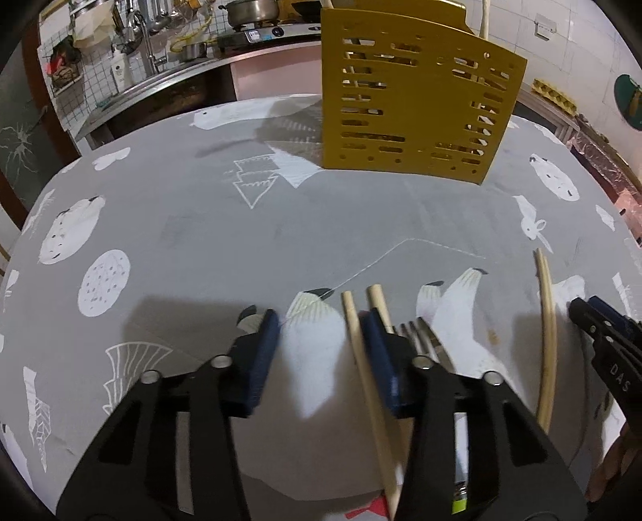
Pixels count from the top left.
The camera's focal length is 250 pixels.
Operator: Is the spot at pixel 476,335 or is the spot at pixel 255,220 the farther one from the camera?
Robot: spot at pixel 255,220
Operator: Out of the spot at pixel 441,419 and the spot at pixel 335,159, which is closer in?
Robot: spot at pixel 441,419
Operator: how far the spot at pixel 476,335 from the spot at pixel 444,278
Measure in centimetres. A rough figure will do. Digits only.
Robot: 4
